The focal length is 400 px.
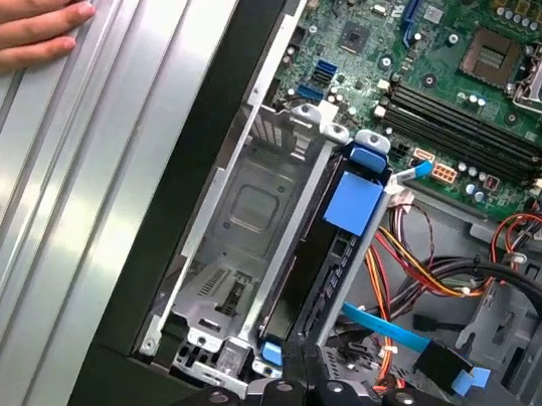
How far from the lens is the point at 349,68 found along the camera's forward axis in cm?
32.8

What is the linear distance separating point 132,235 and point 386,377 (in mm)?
242

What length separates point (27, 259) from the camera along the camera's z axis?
361 millimetres

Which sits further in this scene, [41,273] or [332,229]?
[41,273]

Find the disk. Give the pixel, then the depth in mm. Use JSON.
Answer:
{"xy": [316, 261], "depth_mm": 197}

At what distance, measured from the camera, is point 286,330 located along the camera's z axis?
198 mm

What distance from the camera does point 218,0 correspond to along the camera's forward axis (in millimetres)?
351

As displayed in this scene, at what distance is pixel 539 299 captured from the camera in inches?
9.95

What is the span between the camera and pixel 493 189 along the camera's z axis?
320 millimetres

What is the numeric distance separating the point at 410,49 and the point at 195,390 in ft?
0.98

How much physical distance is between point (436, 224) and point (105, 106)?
1.016 feet

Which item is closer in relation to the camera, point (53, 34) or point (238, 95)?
point (238, 95)

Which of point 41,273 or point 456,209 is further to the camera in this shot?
point 41,273

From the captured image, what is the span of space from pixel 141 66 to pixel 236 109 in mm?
217

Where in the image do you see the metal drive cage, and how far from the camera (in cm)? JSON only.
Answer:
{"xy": [244, 211], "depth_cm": 34.8}

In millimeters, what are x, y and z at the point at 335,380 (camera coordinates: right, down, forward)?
(19, 53, 118)

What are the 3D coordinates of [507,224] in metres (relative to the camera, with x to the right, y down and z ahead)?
(0.198, 0.018, 0.329)

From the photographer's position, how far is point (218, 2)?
1.151 ft

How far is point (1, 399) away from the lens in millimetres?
366
